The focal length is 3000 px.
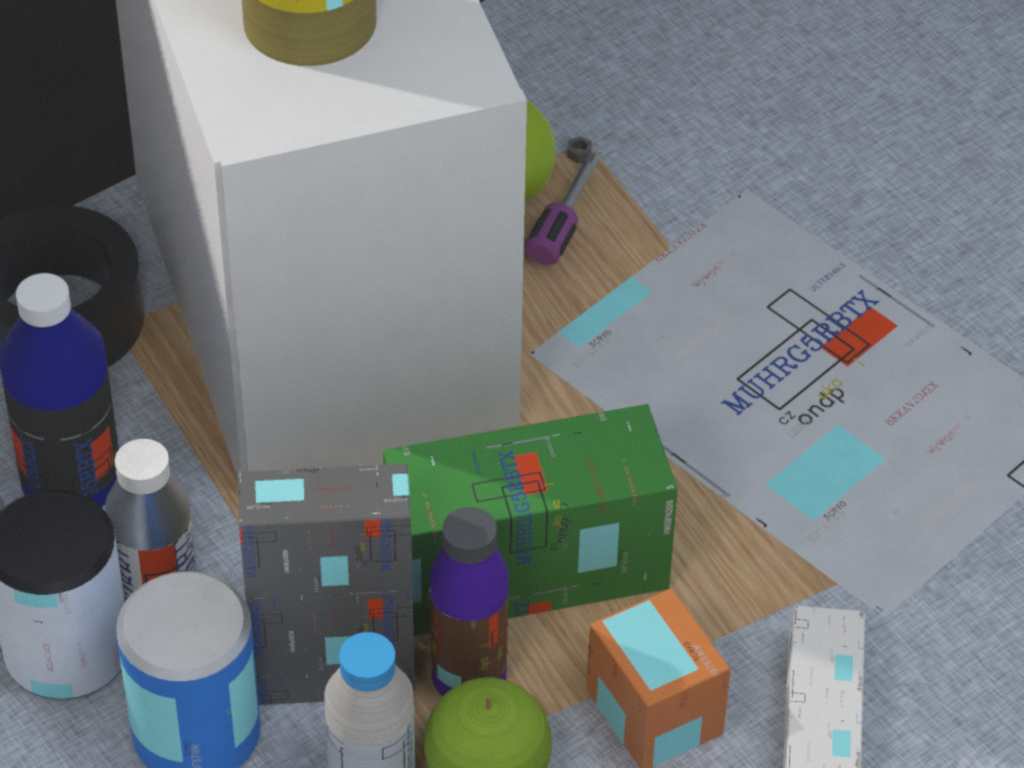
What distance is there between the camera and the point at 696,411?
1.899 m

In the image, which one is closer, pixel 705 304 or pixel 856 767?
pixel 856 767

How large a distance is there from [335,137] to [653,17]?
54.8 centimetres

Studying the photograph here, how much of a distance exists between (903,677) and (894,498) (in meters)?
0.134

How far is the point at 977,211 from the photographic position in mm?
2018

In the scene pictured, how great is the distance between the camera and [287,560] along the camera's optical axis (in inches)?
64.79

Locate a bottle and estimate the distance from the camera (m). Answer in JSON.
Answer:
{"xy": [369, 707], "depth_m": 1.626}

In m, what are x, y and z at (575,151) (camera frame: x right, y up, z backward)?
(0.043, 0.158, -2.038)

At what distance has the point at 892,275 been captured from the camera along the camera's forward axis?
197.9 cm

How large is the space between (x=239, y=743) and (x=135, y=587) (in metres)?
0.120

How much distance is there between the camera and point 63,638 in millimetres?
1701

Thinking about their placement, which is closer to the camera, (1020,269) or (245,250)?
(245,250)

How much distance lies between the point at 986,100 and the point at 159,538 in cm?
70.8

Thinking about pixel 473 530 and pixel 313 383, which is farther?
pixel 313 383

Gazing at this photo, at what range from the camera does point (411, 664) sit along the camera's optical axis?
1.728 m

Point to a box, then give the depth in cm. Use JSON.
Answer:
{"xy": [551, 507], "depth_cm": 172.2}

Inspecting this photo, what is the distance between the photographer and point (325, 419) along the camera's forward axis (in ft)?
5.956

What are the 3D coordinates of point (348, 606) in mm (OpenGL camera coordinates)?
(-92, -125, -1682)

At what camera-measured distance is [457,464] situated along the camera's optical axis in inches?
68.60
